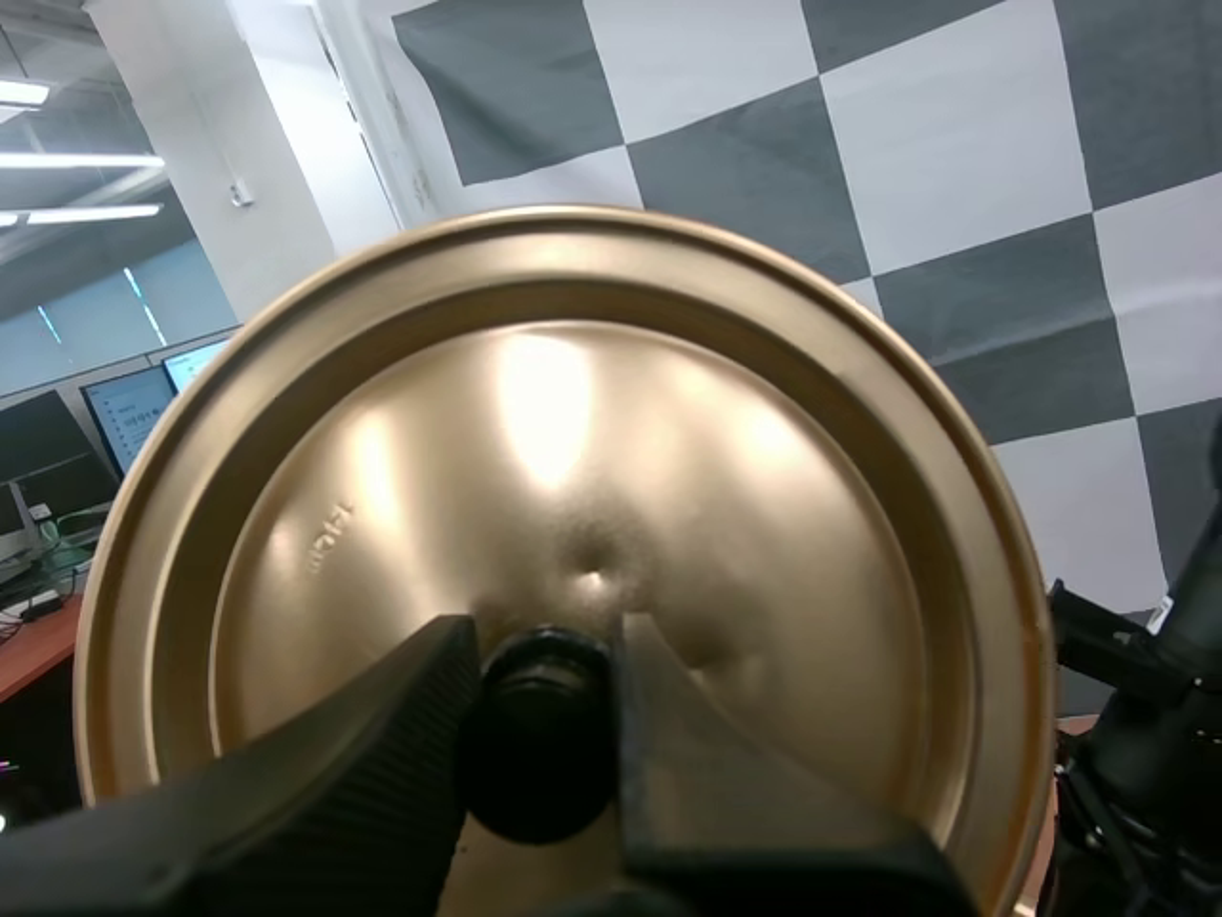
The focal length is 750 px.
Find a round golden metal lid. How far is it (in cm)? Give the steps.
Position in the image: (548, 415)
Edges: (131, 475), (1041, 590)
Size in pixels = √((1041 - 131)² + (590 - 475)²) = 917 px
Real size ≈ 17.7 cm
Depth = focal length · real size / size in pixels = 750 · 17.7 / 917 = 14.5 cm
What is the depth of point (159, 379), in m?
3.27
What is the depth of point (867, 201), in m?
0.58
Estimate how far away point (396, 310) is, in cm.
15.0
